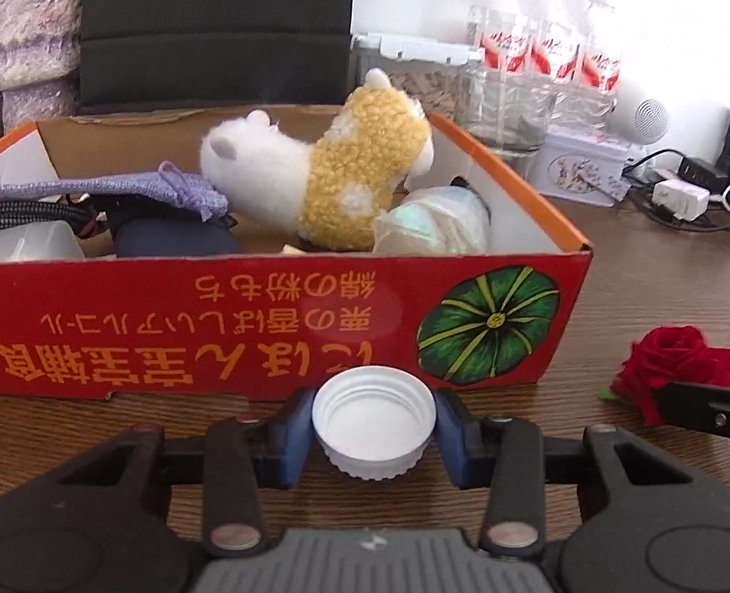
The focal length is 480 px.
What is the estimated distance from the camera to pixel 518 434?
96 millimetres

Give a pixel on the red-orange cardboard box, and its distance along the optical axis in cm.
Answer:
(228,301), 15.0 cm

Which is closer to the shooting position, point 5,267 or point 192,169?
point 5,267

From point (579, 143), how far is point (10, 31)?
0.56 m

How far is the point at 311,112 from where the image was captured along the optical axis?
0.33 meters

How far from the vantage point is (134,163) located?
0.33m

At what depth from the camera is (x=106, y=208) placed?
0.700ft

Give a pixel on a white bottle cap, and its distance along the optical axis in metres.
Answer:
(375, 422), 0.133 metres

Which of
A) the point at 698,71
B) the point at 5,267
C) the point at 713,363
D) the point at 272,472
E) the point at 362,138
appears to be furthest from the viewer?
the point at 698,71

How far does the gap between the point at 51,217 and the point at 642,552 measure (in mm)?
249

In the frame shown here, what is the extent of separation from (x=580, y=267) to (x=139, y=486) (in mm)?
162

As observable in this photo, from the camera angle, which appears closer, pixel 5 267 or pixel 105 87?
pixel 5 267

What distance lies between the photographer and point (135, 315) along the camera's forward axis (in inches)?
5.83

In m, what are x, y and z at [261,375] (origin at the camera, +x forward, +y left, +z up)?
(0.174, 0.039, -0.030)

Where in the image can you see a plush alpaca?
(329, 167)

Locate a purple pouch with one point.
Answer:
[89,189]

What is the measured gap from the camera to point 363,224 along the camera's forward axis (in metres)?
0.27

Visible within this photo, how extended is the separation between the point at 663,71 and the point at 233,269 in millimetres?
616

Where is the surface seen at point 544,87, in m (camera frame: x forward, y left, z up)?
(0.421, -0.181, 0.210)

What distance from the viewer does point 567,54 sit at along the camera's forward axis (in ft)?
1.40

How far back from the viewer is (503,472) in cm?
7.9
